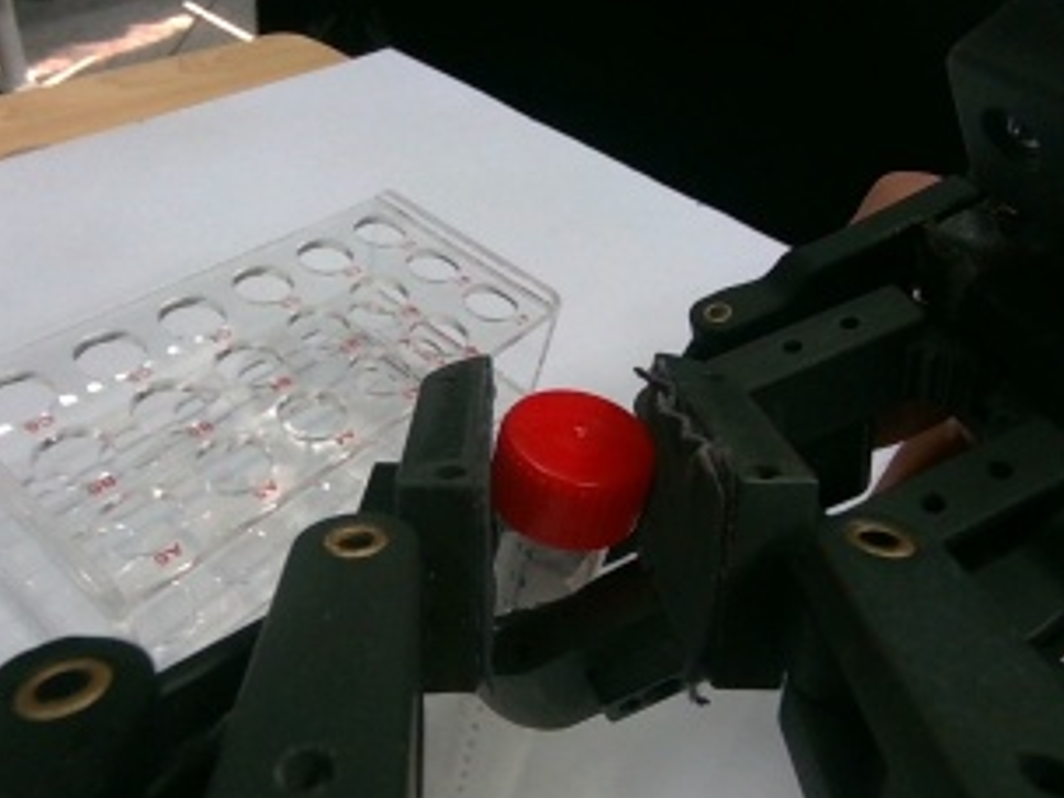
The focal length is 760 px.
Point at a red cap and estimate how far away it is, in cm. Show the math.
Position in the image: (575, 453)
Edges: (557, 543), (587, 392)
Size in the image = √((587 − 557)² + (543 − 392)²) = 154 px
Real size ≈ 2.0 cm
Depth = focal length × real size ÷ size in the image = 760 × 2.0 ÷ 154 = 9.9 cm
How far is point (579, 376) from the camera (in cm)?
32.7
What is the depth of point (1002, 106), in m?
0.104
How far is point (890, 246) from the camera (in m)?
0.137
